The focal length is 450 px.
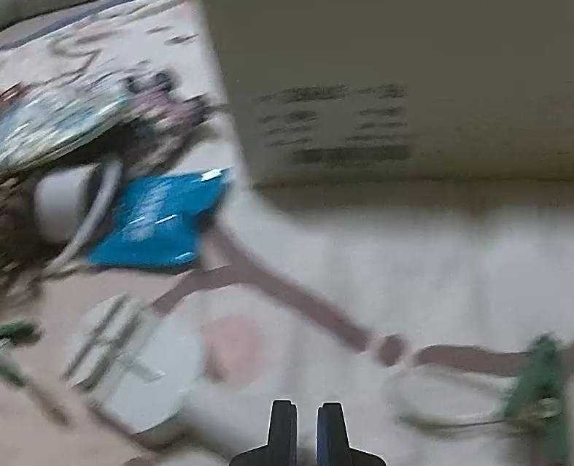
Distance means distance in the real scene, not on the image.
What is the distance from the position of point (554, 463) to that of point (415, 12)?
0.605ft

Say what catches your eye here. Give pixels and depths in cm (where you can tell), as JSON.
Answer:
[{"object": "white ring", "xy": [499, 418]}, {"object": "blue packet", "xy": [158, 223], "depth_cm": 23.0}, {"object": "white cardboard box", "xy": [450, 77], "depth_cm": 19.0}]

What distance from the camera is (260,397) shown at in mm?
170

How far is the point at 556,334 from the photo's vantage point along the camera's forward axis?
0.162 meters

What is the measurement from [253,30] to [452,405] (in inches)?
6.95

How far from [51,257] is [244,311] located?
130 mm

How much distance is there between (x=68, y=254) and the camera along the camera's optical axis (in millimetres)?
228

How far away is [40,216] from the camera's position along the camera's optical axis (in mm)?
227

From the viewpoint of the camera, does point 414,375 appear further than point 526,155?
No

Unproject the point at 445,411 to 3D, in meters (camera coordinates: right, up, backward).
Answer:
(0.060, -0.066, -0.152)

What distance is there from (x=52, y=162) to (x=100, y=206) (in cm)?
4.6

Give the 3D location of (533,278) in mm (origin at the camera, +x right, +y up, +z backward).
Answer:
(113, -18, -184)

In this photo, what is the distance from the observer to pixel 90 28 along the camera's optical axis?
0.528 meters

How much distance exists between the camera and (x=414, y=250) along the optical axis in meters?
0.206

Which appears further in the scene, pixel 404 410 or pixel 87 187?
pixel 87 187

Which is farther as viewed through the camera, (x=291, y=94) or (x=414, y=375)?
(x=291, y=94)

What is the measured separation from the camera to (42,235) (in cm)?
23.2

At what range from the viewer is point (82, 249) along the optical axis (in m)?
0.241
